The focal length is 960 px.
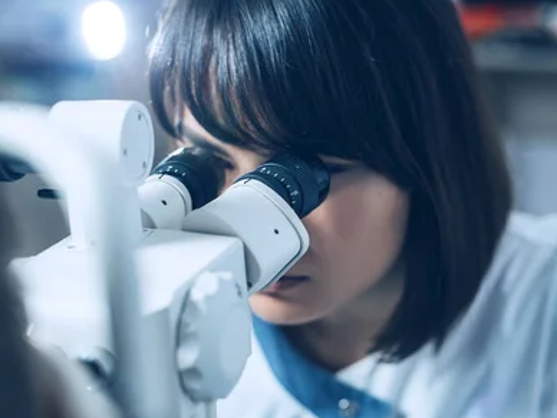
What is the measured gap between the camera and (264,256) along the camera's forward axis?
2.01ft

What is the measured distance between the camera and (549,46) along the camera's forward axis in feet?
8.88

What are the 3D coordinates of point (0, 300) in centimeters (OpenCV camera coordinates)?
(-9, 3, 33)

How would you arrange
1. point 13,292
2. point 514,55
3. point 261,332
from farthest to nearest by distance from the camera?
point 514,55 > point 261,332 > point 13,292

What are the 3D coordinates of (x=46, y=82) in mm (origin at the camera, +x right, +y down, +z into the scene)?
(-677, -369, 2849)

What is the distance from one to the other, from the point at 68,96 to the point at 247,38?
7.06 ft

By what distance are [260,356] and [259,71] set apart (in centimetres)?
33

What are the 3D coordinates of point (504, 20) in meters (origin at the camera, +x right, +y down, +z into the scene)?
(0.70, -0.59, 2.98)

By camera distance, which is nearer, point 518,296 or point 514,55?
point 518,296

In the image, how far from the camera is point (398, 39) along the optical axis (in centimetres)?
86

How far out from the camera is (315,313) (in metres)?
0.89

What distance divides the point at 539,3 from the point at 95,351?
2710mm

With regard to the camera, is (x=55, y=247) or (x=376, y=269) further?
(x=376, y=269)

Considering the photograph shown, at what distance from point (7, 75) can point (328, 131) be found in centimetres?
222

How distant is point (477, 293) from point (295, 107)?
1.02 feet

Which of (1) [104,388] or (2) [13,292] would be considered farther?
(1) [104,388]

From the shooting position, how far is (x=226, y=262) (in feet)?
1.85

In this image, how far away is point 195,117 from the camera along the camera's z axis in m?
0.85

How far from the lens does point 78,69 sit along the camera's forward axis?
2821 millimetres

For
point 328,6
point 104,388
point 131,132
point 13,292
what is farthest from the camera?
point 328,6

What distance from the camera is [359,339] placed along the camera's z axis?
3.34 feet

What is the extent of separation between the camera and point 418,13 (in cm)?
89

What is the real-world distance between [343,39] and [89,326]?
0.44m
